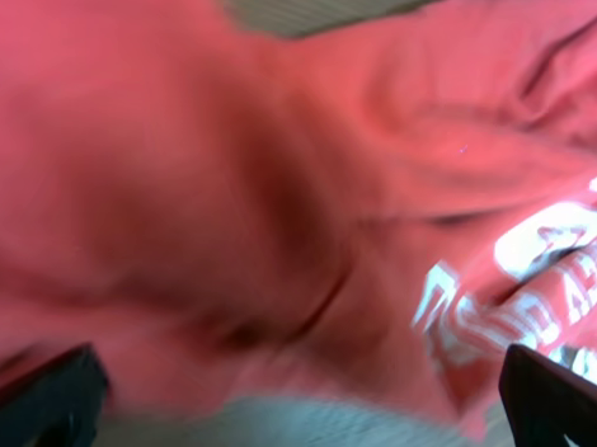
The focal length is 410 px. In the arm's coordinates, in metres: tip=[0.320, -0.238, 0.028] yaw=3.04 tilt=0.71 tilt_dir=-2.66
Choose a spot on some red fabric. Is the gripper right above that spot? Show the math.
Red fabric: at (286, 213)
Spot straight below the gripper: (224, 317)
Gap right in the image ≈ 0.022 m
Gap up in the image ≈ 0.031 m
Image right, in the arm's axes = (cos(yaw), sin(yaw)) = (cos(3.04), sin(3.04)) = (-0.995, 0.101)
Image up, in the arm's axes = (-sin(yaw), cos(yaw)) = (-0.101, -0.995)
Move = gap right · image right + gap up · image up = 0.022 · (-0.995, 0.101) + 0.031 · (-0.101, -0.995) = (-0.025, -0.029) m
New position = tip + move = (0.320, -0.238) + (-0.025, -0.029) = (0.295, -0.267) m
Length of the move = √((-0.025)² + (-0.029)²) = 0.038 m
Lined up (within 0.02 m)? 0.038 ≥ 0.02, so no
